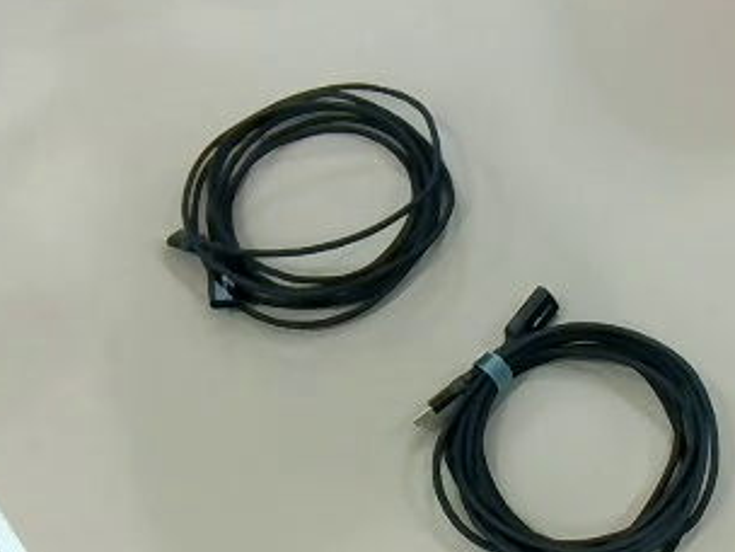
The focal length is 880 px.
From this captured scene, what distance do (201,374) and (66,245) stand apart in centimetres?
14.5

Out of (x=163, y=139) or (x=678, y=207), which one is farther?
(x=163, y=139)

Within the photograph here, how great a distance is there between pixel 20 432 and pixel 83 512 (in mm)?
71

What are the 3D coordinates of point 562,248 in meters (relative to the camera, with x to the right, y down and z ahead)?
(0.106, -0.016, 0.475)

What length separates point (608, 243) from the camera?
1.544 feet

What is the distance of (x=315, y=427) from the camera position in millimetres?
456

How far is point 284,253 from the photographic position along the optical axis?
484 mm

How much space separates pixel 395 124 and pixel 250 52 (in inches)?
5.36

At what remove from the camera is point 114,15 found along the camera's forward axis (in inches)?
25.57

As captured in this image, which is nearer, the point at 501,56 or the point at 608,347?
the point at 608,347

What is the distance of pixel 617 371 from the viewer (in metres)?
0.435

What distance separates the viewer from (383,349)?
0.469 metres

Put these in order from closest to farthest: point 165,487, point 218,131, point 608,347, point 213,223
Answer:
1. point 608,347
2. point 165,487
3. point 213,223
4. point 218,131

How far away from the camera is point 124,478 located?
1.530ft

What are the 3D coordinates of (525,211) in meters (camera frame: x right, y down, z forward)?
(0.089, -0.037, 0.490)

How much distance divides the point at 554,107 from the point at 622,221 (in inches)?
3.55

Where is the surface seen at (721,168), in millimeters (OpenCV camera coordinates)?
(203, -66, 479)

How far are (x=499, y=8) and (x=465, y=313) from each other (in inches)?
8.94

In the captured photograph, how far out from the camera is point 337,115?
1.776ft

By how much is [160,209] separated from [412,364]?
19.9 centimetres

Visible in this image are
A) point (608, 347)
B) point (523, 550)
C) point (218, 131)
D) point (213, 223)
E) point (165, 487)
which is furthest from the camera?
point (218, 131)

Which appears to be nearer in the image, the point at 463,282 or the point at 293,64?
the point at 463,282

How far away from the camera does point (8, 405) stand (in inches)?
19.92
